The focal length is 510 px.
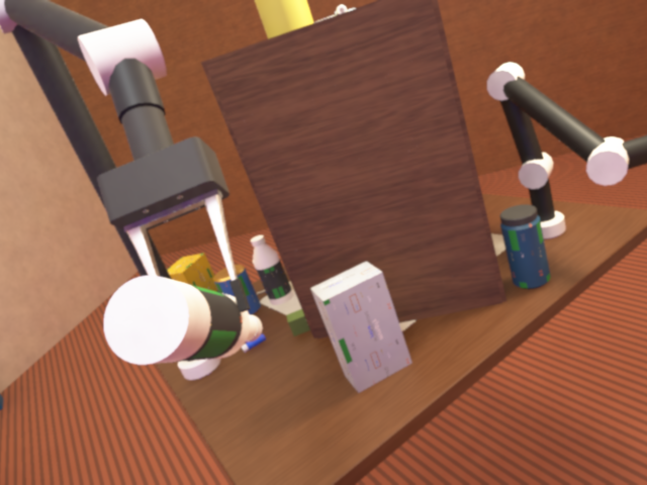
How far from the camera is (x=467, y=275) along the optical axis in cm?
87.3

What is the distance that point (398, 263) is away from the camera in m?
0.889

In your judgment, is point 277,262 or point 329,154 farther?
point 277,262

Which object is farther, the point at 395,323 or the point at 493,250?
the point at 493,250

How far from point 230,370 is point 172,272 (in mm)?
288

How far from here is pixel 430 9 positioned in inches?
28.08

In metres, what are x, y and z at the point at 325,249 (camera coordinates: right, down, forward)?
(0.003, 0.012, 0.906)

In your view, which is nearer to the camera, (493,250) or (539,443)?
(493,250)

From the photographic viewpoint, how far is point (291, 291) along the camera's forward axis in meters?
1.200

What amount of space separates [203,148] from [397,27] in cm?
39.8

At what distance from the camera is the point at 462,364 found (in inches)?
30.51

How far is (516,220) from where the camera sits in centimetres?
84.3

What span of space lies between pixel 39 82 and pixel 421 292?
2.220 ft

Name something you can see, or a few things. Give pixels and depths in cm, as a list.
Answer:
- bottle (271,272): 115.9 cm
- block (297,322): 102.2 cm
- box (362,325): 77.3 cm
- jar (525,247): 85.5 cm

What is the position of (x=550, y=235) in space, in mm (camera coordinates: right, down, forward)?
(473, -13, 1028)

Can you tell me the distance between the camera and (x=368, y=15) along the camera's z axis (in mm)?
733

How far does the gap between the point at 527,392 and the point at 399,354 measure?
46.87 inches

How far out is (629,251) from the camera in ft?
3.060
